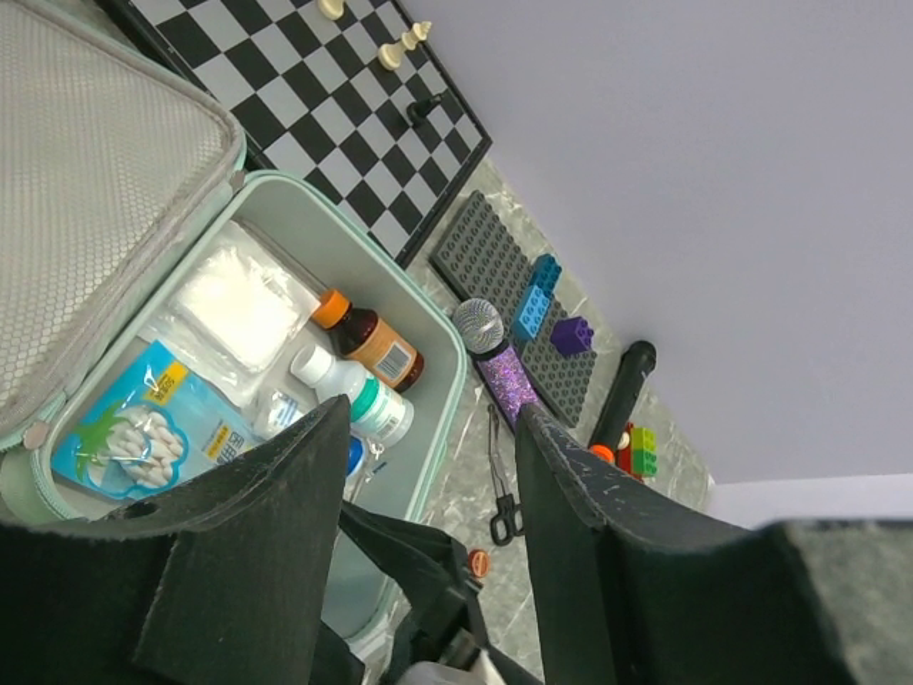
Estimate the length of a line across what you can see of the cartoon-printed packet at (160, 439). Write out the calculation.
Real size ≈ 8.8 cm
Opposite edges: (108, 496), (209, 387)
Apparent size = √((209 - 108)² + (496 - 387)²) = 149 px
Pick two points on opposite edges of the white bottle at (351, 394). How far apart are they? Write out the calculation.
Real size ≈ 10.5 cm
Opposite edges: (298, 353), (404, 434)
Apparent size = √((404 - 298)² + (434 - 353)²) = 133 px
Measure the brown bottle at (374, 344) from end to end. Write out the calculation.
Real size ≈ 9.9 cm
Opposite edges: (319, 308), (420, 373)
Apparent size = √((420 - 319)² + (373 - 308)²) = 120 px
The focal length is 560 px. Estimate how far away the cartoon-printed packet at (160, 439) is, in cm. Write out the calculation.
Depth = focal length · real size / apparent size = 560 · 8.8 / 149 = 33.1 cm
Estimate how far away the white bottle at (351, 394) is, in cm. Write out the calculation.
Depth = focal length · real size / apparent size = 560 · 10.5 / 133 = 44.2 cm
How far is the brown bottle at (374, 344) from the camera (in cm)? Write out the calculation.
Depth = focal length · real size / apparent size = 560 · 9.9 / 120 = 46.2 cm
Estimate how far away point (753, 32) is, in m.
0.53
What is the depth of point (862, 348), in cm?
73.6
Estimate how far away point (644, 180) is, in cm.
67.3
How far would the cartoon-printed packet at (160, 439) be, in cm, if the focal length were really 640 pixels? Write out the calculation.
Depth = focal length · real size / apparent size = 640 · 8.8 / 149 = 37.8 cm
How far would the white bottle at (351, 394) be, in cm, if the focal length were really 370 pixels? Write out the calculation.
Depth = focal length · real size / apparent size = 370 · 10.5 / 133 = 29.2 cm
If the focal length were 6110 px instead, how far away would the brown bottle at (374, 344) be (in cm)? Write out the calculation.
Depth = focal length · real size / apparent size = 6110 · 9.9 / 120 = 504.1 cm
